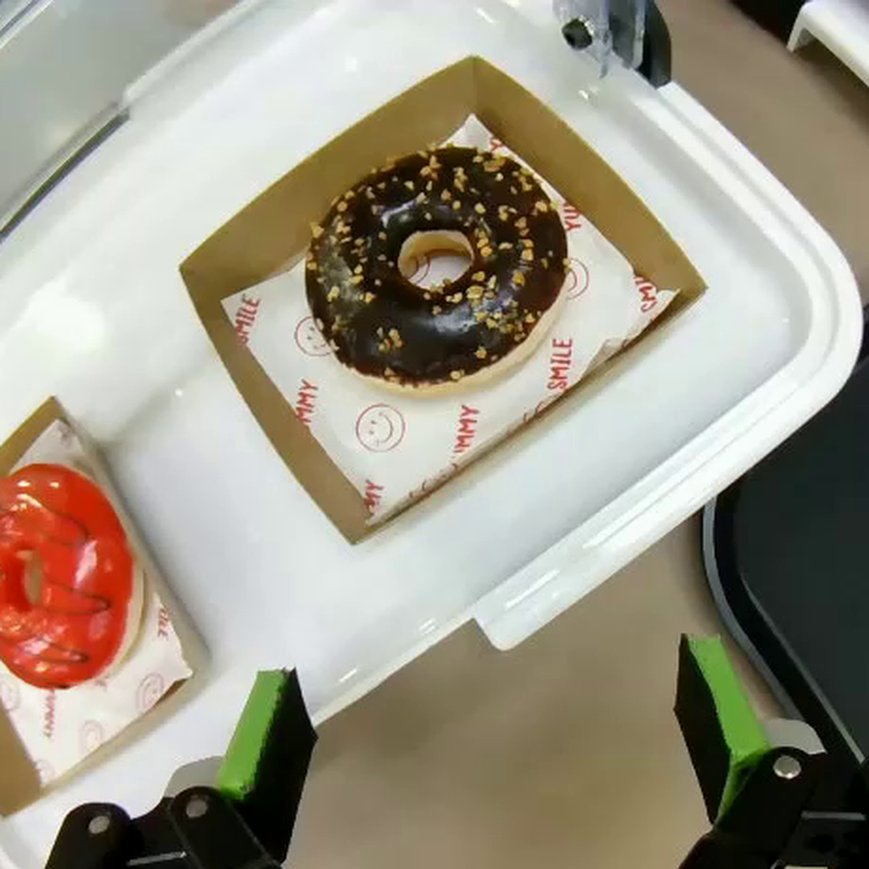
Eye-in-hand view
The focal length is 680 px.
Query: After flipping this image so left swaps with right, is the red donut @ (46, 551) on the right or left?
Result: right
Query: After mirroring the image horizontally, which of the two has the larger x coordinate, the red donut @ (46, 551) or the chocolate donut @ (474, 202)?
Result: the red donut
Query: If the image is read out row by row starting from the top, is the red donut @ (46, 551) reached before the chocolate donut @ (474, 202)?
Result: no
